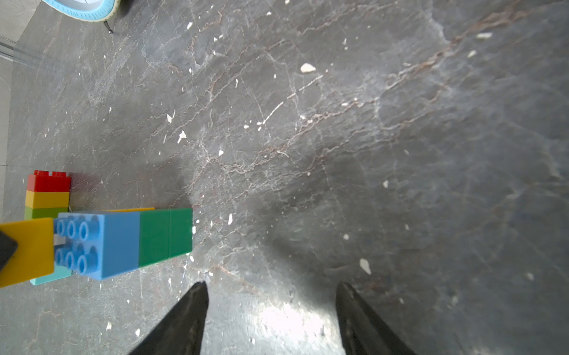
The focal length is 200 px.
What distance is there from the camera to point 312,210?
0.363 feet

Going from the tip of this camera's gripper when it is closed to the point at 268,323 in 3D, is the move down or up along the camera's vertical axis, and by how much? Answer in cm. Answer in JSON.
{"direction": "down", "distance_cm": 3.1}

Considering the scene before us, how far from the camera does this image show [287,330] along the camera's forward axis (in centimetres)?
11.3

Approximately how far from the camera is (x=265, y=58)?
0.432 ft

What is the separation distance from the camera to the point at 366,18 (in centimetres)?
10.4

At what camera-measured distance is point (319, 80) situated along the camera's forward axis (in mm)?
114

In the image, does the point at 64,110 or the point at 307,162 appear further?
the point at 64,110

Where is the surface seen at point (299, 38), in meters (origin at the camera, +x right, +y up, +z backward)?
(0.015, 0.079, -0.121)

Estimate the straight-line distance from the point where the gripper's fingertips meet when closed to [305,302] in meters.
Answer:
0.03

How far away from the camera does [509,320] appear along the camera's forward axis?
7.4cm

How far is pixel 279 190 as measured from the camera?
12.1cm

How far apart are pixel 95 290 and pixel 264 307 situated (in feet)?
0.71

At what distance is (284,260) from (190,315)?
2.21 inches

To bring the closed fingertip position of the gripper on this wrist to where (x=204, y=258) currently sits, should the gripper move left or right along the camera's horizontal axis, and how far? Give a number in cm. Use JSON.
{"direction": "left", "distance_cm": 5.1}

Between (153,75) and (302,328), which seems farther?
(153,75)

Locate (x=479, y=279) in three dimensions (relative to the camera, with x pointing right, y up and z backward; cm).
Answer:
(8.1, -3.7, -7.8)

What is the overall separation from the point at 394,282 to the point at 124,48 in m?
0.31

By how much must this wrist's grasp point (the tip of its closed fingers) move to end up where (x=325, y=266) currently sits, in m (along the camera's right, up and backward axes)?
(0.027, 0.006, -0.010)

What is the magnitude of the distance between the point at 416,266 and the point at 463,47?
0.295ft

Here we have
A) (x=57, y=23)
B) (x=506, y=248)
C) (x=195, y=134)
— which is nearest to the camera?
(x=506, y=248)

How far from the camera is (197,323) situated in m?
0.08

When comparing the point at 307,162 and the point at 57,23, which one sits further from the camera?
the point at 57,23

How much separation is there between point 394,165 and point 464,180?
26 millimetres

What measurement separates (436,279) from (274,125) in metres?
0.11

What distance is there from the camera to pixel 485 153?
0.08 m

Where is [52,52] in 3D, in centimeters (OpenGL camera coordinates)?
(-37.3, 19.7, -33.5)

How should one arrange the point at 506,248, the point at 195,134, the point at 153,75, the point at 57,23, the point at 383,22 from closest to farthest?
1. the point at 506,248
2. the point at 383,22
3. the point at 195,134
4. the point at 153,75
5. the point at 57,23
